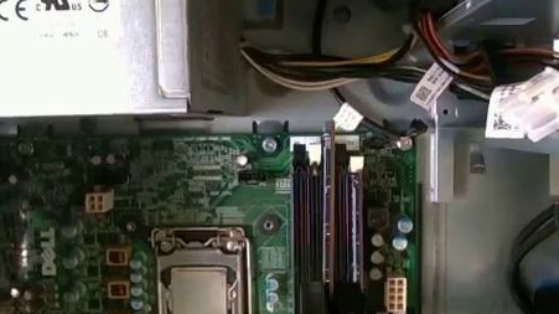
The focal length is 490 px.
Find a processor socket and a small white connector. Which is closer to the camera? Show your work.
Processor socket: pixel (205, 271), depth ≈ 26.3 cm
Small white connector: pixel (548, 103), depth ≈ 14.7 cm
Depths: 14.7 < 26.3
Answer: small white connector
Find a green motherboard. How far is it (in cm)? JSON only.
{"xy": [86, 219], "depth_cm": 26.5}
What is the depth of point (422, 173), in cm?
27.4
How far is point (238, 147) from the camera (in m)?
0.264
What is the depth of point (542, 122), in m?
0.147
